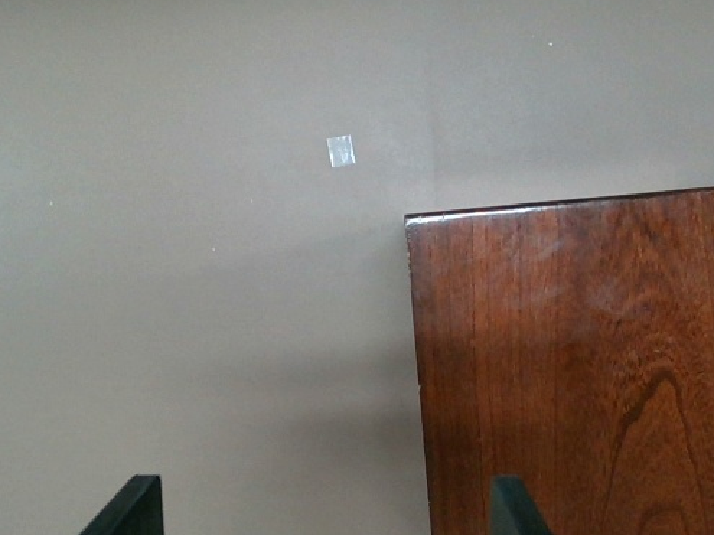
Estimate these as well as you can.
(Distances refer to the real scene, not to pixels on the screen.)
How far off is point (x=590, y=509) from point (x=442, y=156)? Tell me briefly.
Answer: Looks like 33.9 centimeters.
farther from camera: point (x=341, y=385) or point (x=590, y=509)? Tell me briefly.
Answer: It's point (x=341, y=385).
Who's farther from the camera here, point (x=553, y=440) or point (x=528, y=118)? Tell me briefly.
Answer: point (x=528, y=118)
